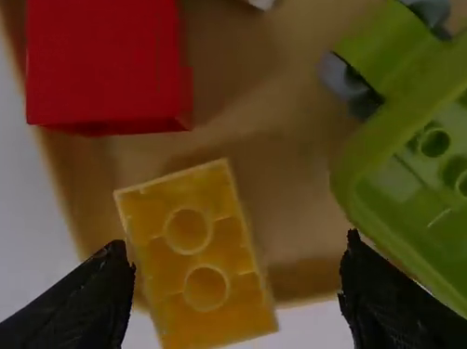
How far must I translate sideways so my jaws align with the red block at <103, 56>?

2.7 centimeters to the left

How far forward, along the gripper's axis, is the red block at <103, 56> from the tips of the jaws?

approximately 0.5 centimeters

